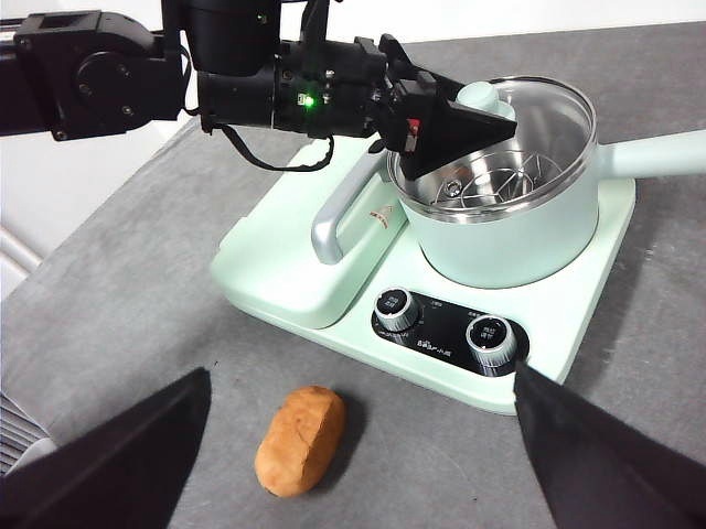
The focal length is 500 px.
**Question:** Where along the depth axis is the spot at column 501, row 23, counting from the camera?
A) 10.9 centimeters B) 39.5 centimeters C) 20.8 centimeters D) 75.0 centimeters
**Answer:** D) 75.0 centimeters

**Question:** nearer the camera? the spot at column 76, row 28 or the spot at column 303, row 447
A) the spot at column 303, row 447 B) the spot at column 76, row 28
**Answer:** B) the spot at column 76, row 28

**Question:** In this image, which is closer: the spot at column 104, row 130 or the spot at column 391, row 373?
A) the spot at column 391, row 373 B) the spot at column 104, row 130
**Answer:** B) the spot at column 104, row 130

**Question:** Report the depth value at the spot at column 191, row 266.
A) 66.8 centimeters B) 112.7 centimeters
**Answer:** A) 66.8 centimeters

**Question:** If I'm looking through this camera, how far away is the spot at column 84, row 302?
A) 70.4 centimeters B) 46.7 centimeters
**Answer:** A) 70.4 centimeters

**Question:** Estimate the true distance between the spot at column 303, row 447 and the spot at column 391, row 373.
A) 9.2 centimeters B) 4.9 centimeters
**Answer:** A) 9.2 centimeters

